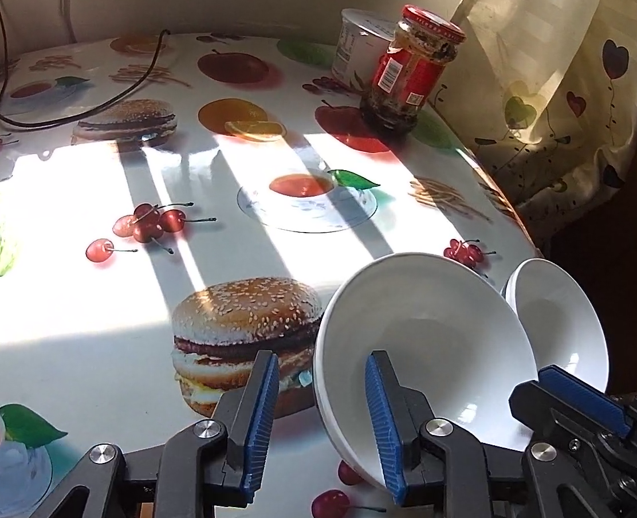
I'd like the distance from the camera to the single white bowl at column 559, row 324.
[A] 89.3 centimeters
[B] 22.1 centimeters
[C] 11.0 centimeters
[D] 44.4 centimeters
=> B
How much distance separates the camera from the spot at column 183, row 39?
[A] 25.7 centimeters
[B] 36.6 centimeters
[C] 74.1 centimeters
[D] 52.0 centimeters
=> B
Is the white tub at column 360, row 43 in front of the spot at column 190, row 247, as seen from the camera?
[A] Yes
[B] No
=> B
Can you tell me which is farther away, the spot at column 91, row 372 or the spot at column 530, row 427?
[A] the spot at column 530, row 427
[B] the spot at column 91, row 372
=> B
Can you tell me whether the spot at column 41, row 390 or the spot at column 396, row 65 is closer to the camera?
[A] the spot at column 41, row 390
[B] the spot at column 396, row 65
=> A
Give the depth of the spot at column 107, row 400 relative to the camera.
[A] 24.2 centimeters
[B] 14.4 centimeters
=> B
